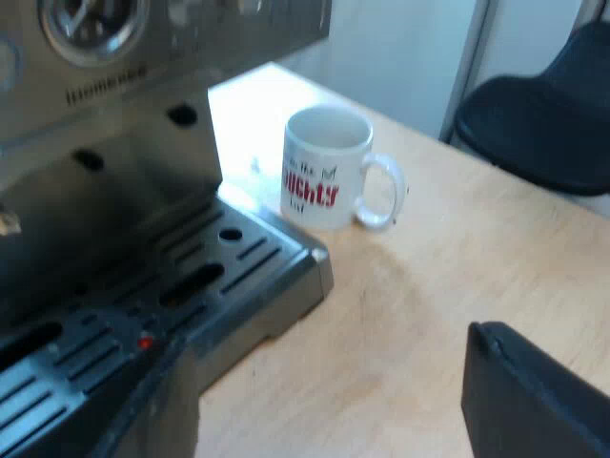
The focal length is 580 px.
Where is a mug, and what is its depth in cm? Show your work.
Position in the image: (329, 167)
Edges: (342, 226), (345, 105)
Span in pixels = sqrt((345 - 342)^2 + (226 - 105)^2) = 121 px
Real span ≈ 11.3 cm
Depth = focal length * real span / span in pixels = 580 * 11.3 / 121 = 54.2 cm
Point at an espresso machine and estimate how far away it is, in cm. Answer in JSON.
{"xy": [124, 239], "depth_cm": 44.2}
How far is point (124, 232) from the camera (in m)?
0.443
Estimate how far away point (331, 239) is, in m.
0.549
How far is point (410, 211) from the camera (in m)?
0.591
